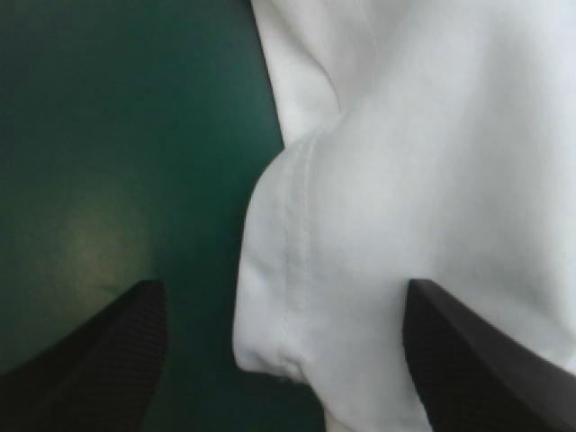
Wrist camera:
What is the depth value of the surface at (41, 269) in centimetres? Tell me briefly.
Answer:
Around 14.0 cm.
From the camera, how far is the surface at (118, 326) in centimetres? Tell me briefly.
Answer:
Roughly 9.1 cm from the viewpoint.
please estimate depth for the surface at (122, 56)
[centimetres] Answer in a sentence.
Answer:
The surface at (122, 56) sits about 13.9 cm away.
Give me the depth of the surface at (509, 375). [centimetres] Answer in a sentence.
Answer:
It's roughly 7.4 cm from the lens.
